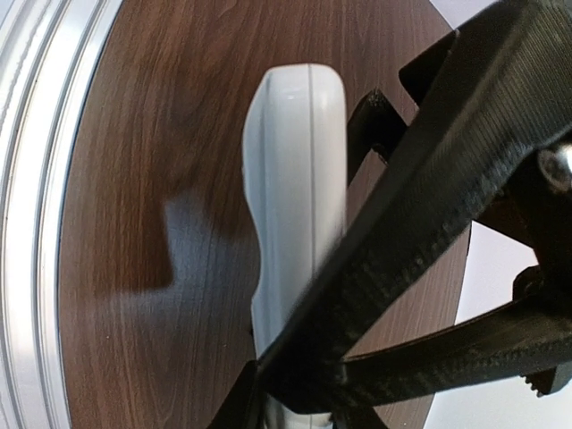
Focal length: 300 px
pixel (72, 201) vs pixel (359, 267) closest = pixel (359, 267)
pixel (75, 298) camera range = 176mm
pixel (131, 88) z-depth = 194mm
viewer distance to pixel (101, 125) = 183mm
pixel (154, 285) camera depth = 214mm
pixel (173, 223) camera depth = 223mm
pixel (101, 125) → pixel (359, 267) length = 214mm
